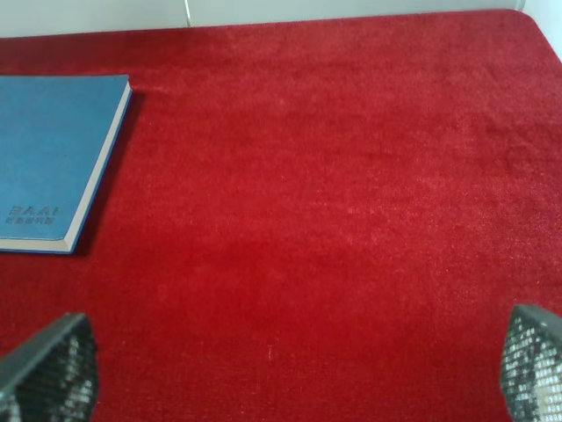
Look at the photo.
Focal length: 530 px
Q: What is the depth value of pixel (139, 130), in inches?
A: 20.9
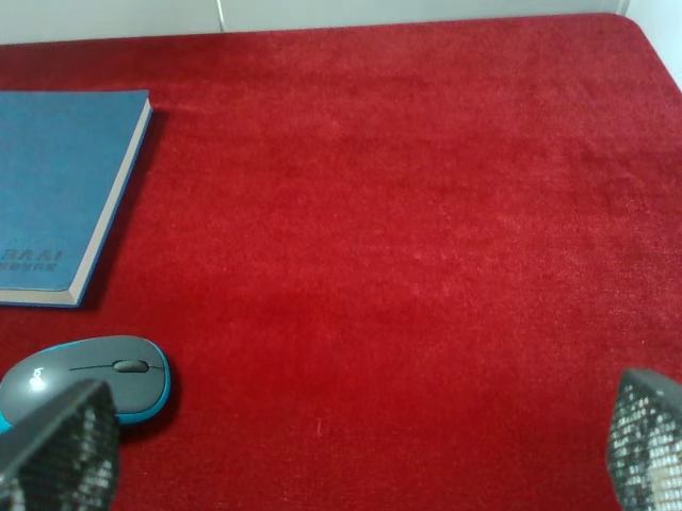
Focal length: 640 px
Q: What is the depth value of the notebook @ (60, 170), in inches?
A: 19.2
